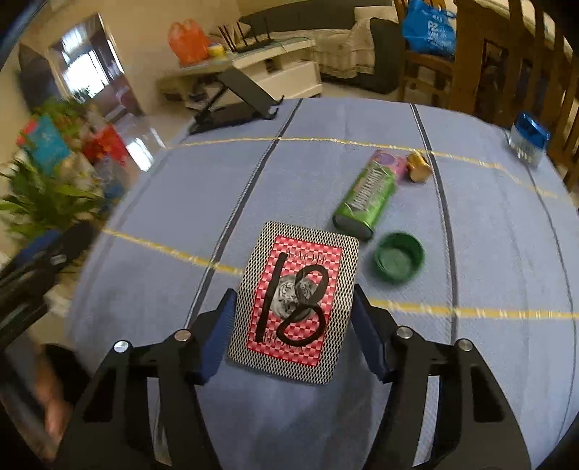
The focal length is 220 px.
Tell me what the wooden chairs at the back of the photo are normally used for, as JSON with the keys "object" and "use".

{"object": "wooden chair", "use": "sitting on"}

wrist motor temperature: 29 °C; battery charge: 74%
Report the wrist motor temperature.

The wrist motor temperature is 29 °C.

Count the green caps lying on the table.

One green cap

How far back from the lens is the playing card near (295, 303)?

0.106 metres

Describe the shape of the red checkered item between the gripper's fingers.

It is rectangular, like a small box or a pack of cards.

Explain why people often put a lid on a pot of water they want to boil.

A lid traps heat and steam, so the water boils sooner.

